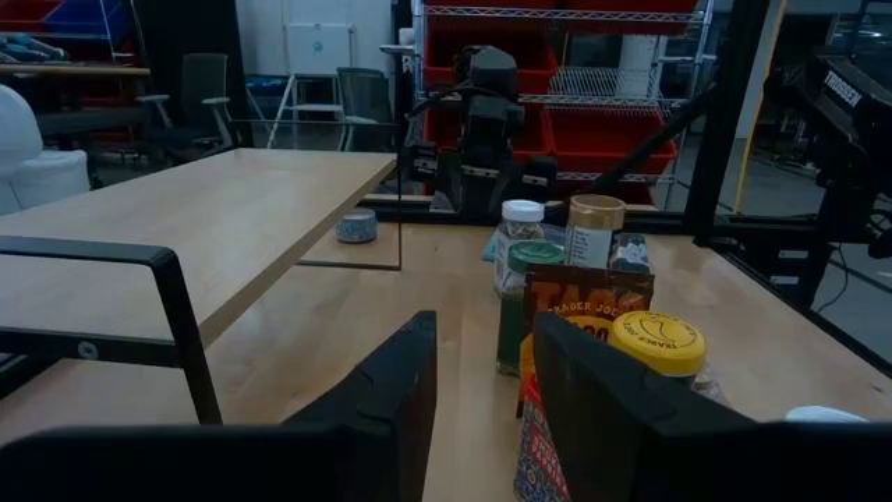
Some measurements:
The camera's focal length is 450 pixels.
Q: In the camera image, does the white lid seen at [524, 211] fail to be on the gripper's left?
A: yes
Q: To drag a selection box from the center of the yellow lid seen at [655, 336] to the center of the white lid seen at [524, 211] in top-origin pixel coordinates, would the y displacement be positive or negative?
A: negative
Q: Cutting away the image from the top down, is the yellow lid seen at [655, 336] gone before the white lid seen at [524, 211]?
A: no
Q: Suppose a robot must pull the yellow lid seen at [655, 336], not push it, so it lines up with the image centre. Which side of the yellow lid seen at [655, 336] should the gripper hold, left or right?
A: left
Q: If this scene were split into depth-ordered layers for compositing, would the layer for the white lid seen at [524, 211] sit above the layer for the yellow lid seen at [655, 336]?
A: no
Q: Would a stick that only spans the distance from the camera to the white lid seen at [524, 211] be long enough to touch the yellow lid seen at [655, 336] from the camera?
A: yes
